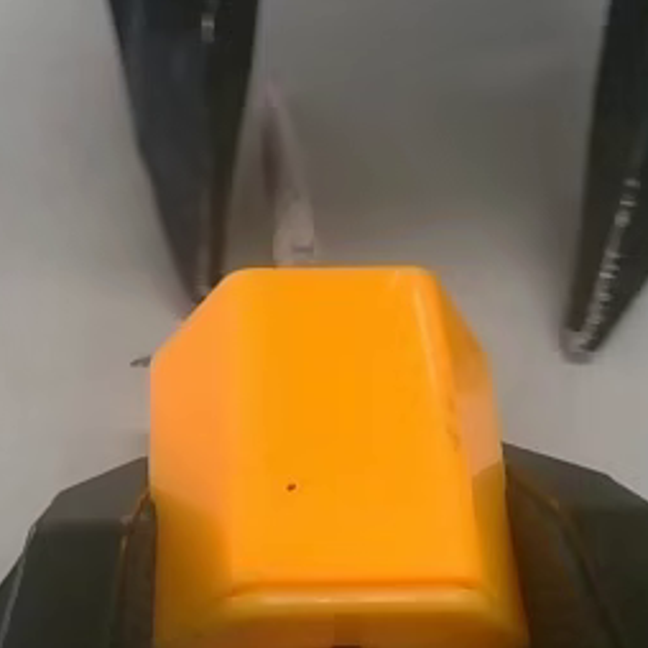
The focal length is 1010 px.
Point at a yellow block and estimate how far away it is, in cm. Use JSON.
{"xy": [325, 470], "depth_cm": 7.8}
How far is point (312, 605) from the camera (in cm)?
7.4
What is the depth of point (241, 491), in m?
0.08
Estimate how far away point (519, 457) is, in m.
0.09
